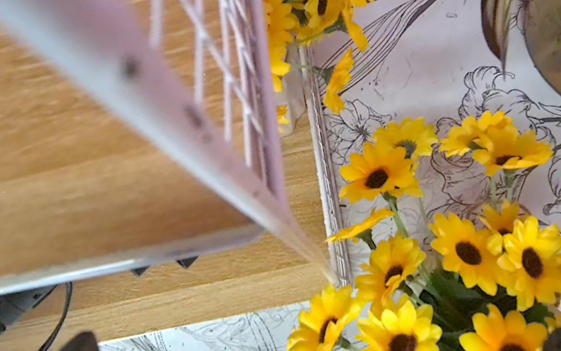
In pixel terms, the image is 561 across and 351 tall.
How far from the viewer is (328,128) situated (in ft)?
1.174

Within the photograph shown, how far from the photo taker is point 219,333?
0.341m

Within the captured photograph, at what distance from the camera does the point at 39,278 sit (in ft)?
0.365

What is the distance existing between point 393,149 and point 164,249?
0.140 metres

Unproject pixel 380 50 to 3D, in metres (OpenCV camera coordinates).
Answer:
(0.085, -0.099, 0.363)

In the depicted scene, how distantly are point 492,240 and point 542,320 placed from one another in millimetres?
40

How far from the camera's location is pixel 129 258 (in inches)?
4.26

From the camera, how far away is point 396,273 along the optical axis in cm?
21.3

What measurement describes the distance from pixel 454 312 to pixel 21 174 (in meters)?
0.200

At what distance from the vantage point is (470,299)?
0.223 m

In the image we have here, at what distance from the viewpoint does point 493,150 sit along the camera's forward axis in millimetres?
206

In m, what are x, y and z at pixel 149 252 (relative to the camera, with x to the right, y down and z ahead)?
(-0.029, 0.015, 0.107)

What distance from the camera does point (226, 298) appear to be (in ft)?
1.104

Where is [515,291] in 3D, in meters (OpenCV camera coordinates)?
(0.098, 0.044, 0.187)

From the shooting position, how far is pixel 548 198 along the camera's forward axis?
12.20 inches
